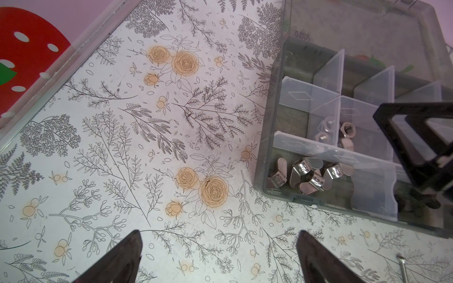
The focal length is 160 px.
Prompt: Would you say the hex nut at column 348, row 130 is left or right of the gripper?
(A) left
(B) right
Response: B

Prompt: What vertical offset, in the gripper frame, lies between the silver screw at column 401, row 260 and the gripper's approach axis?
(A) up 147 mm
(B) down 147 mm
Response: B

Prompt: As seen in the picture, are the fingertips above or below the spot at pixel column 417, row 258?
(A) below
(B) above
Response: B

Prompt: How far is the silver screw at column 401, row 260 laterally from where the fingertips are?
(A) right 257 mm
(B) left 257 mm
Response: A

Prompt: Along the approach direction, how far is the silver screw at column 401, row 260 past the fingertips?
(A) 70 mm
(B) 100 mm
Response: A

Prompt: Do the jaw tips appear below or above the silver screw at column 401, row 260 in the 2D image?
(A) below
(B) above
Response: B

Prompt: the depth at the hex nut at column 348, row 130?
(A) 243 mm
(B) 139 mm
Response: A

